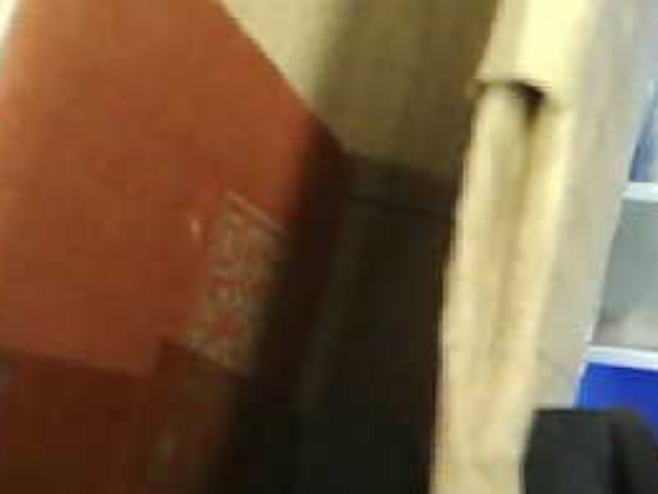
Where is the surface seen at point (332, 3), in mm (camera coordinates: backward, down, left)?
(-284, -56, -1)

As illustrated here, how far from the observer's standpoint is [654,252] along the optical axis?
0.486 meters

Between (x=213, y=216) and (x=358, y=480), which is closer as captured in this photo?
(x=358, y=480)

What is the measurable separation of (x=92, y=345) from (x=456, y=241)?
43 mm

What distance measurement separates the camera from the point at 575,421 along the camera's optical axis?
0.104 m

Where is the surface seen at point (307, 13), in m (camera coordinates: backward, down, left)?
(-0.280, -0.053, 0.005)

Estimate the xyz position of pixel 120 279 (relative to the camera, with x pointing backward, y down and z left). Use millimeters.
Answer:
(-115, 3, 19)

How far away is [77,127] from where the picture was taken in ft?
0.379

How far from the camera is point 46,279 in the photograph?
11.3cm

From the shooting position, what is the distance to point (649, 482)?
3.79 inches

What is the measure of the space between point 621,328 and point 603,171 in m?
0.401

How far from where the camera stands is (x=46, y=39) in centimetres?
10.9

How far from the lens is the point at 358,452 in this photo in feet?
0.348

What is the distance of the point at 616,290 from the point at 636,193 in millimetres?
52

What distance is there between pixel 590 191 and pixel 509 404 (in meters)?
0.040

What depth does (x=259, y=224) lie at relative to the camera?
0.143 m

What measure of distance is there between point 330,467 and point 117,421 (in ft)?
0.082

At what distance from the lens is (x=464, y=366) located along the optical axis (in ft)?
0.285
